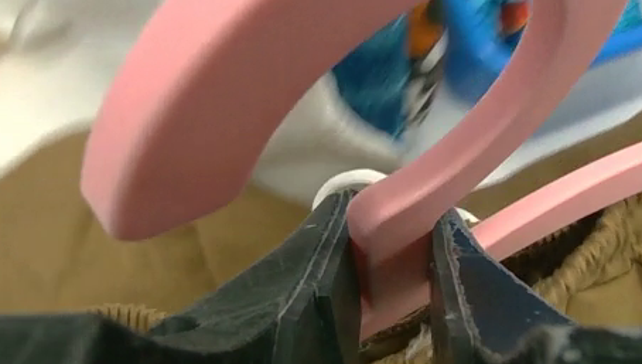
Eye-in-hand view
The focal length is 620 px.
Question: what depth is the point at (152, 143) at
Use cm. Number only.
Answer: 7.1

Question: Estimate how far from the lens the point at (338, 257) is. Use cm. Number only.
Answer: 10.5

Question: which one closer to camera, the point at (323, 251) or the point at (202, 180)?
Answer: point at (202, 180)

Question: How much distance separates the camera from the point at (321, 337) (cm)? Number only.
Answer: 6.9

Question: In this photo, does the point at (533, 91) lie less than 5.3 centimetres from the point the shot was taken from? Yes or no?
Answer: no

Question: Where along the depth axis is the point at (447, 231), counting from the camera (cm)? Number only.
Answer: 11.3

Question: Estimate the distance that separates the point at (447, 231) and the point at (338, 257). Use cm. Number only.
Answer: 2.2

